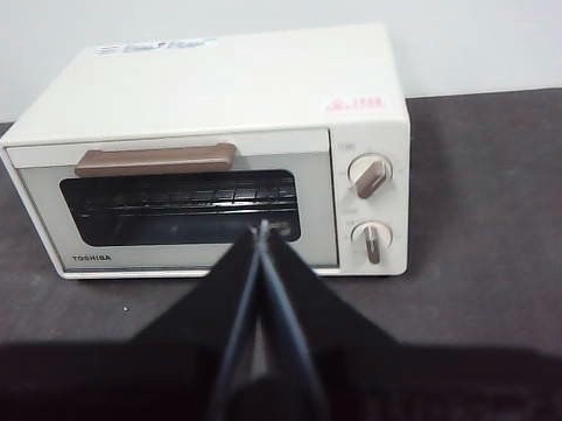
[request] How far ahead of the fingertips, along the approach axis, is the beige handle @ (184, 159)?
Options: 275 mm | 560 mm | 135 mm
[reply] 275 mm
